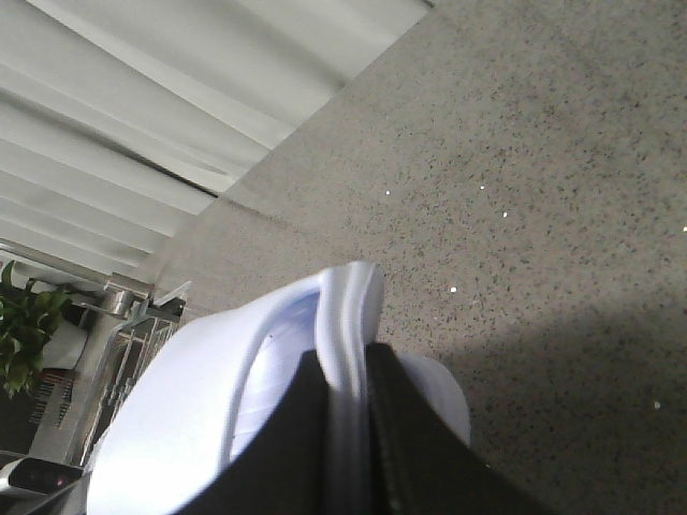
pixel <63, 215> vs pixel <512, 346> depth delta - 89.7 centimeters
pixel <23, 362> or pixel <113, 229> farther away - Pixel <23, 362>
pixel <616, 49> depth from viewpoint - 33.6 centimeters
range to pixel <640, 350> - 25.0 centimeters
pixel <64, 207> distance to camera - 118.8 centimeters
